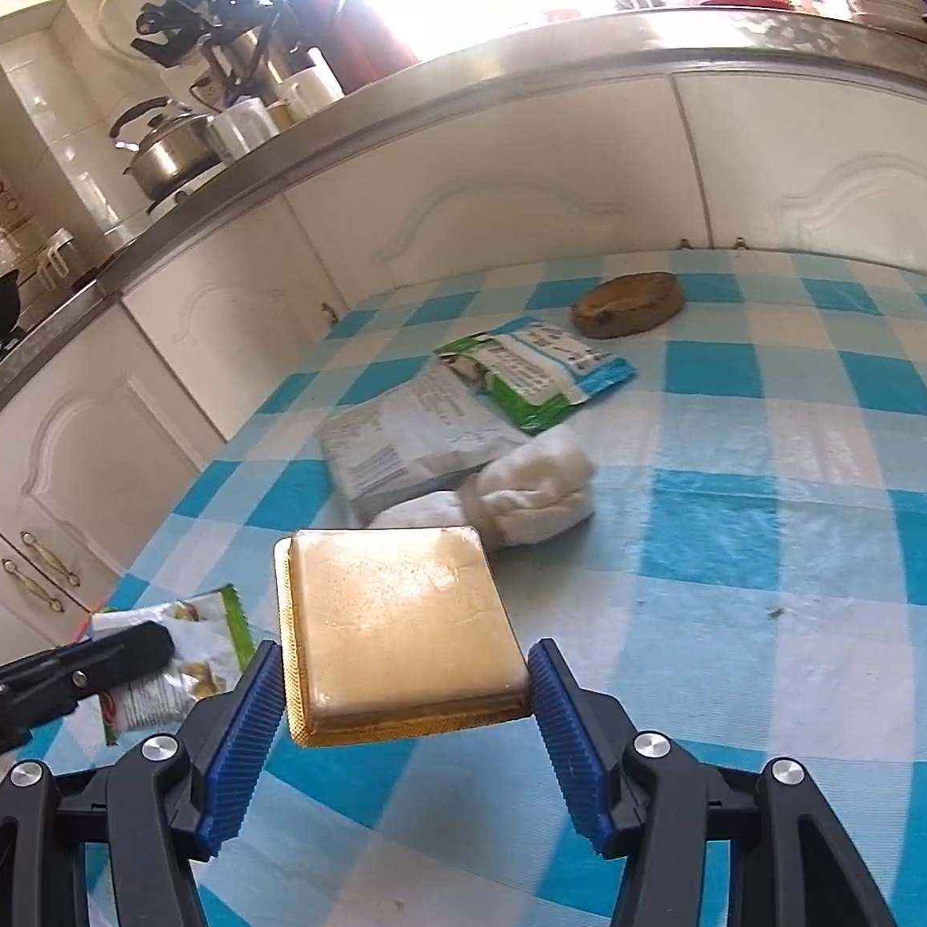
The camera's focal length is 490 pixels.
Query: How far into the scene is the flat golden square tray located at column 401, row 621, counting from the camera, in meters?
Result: 0.116 m.
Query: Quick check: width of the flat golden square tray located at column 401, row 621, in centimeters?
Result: 5.6 cm.
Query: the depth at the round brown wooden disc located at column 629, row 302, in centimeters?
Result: 26.3 cm.
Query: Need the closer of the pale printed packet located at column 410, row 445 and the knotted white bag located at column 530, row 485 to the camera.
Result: The knotted white bag.
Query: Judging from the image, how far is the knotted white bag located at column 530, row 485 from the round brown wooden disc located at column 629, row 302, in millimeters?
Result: 183 mm.
